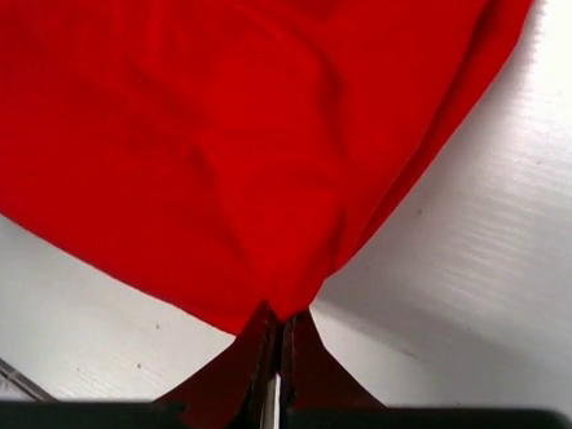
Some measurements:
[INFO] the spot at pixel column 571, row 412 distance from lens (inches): 7.4
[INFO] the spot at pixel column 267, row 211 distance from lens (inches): 7.2
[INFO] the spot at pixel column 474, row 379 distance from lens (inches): 8.1
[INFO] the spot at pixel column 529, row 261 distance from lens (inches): 7.5
